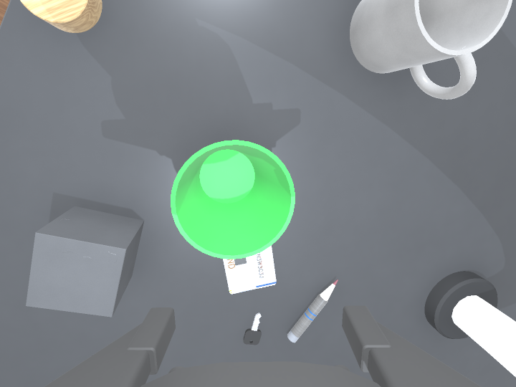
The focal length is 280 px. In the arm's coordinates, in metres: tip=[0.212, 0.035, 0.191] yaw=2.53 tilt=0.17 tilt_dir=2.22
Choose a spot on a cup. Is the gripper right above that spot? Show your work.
Cup: at (232, 199)
Going straight down, the gripper lands at: (229, 196)
Gap right in the image ~ 0.003 m
Gap up in the image ~ -0.003 m
Image right, in the arm's axes = (cos(yaw), sin(yaw)) = (cos(2.53), sin(2.53)) = (-0.819, 0.574)
Image up, in the arm's axes = (-sin(yaw), cos(yaw)) = (-0.574, -0.819)
Move = gap right * image right + gap up * image up = 0.003 * (-0.819, 0.574) + (-0.003) * (-0.574, -0.819) = (-0.001, 0.004) m
Target = tip + move = (0.212, 0.035) + (-0.001, 0.004) = (0.211, 0.039) m
Distance to move = sqrt((-0.001)**2 + 0.004**2) = 0.004 m
Lined up (within 0.02 m)? 0.004 < 0.02, so yes
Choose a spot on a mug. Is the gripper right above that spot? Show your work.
Mug: at (408, 44)
Going straight down, the gripper lands at: (229, 196)
Gap right in the image ~ 0.129 m
Gap up in the image ~ 0.127 m
Image right, in the arm's axes = (cos(yaw), sin(yaw)) = (cos(2.53), sin(2.53)) = (-0.819, 0.574)
Image up, in the arm's axes = (-sin(yaw), cos(yaw)) = (-0.574, -0.819)
Move = gap right * image right + gap up * image up = 0.129 * (-0.819, 0.574) + 0.127 * (-0.574, -0.819) = (-0.179, -0.030) m
Target = tip + move = (0.212, 0.035) + (-0.179, -0.030) = (0.033, 0.005) m
Distance to move = sqrt((-0.179)**2 + (-0.030)**2) = 0.181 m
Lined up (within 0.02 m)? 0.181 >= 0.02, so no
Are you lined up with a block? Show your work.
Block: at (83, 261)
Going straight down, the gripper lands at: (229, 196)
Gap right in the image ~ -0.116 m
Gap up in the image ~ -0.029 m
Image right, in the arm's axes = (cos(yaw), sin(yaw)) = (cos(2.53), sin(2.53)) = (-0.819, 0.574)
Image up, in the arm's axes = (-sin(yaw), cos(yaw)) = (-0.574, -0.819)
Move = gap right * image right + gap up * image up = -0.116 * (-0.819, 0.574) + (-0.029) * (-0.574, -0.819) = (0.112, -0.043) m
Target = tip + move = (0.212, 0.035) + (0.112, -0.043) = (0.324, -0.008) m
Distance to move = sqrt(0.112**2 + (-0.043)**2) = 0.120 m
Lined up (within 0.02 m)? 0.120 >= 0.02, so no
